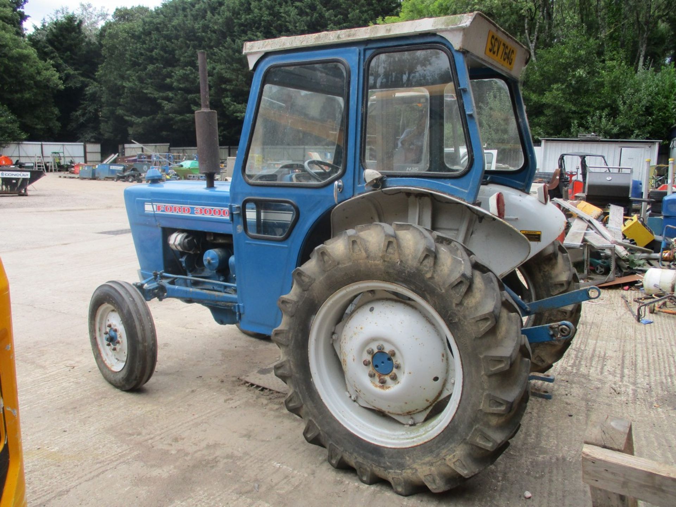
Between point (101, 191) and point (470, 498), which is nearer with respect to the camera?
point (470, 498)

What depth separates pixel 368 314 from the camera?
2811 millimetres

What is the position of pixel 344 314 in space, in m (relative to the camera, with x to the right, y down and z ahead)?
(0.04, 0.34, 3.00)

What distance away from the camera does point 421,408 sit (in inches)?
107

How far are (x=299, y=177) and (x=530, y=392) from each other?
2.17 meters

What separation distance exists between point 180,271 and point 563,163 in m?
12.7

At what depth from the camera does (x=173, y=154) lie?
3784cm

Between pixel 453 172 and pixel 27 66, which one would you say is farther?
pixel 27 66

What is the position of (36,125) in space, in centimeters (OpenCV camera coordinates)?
(-2404, -1024, 4344)

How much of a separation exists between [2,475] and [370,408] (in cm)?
171

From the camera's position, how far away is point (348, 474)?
289 cm

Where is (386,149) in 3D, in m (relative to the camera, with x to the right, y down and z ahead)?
(0.27, -0.59, 3.07)

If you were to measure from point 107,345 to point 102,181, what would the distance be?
29575mm

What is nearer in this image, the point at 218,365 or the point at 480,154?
the point at 480,154

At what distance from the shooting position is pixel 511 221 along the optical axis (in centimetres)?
326

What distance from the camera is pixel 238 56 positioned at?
34562 mm

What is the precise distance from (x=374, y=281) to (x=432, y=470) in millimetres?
921

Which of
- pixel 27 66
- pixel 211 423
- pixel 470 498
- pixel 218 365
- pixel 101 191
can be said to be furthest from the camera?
pixel 27 66

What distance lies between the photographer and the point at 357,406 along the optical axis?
115 inches

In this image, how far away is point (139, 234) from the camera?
15.4 ft

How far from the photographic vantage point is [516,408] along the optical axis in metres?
2.44

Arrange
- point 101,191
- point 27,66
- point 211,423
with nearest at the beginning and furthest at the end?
point 211,423 → point 101,191 → point 27,66

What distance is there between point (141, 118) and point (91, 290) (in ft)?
127
